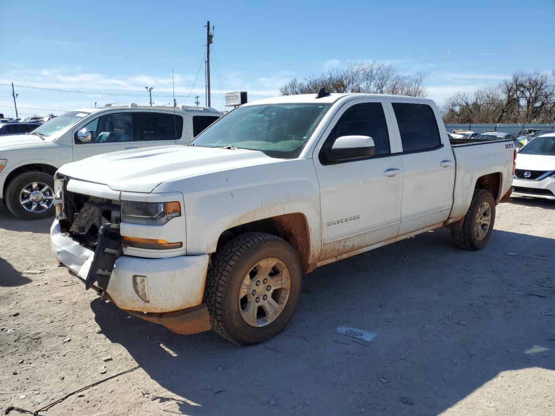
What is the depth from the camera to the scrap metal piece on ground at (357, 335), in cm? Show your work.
Edges: (336, 328), (374, 338)
True size parallel to the image plane: about 32.9 cm
Size in the image = sqrt((374 - 336)^2 + (338 - 328)^2) = 39 px
Focal length: about 440 px
Depth = focal length * true size / size in the image = 440 * 32.9 / 39 = 371.2 cm
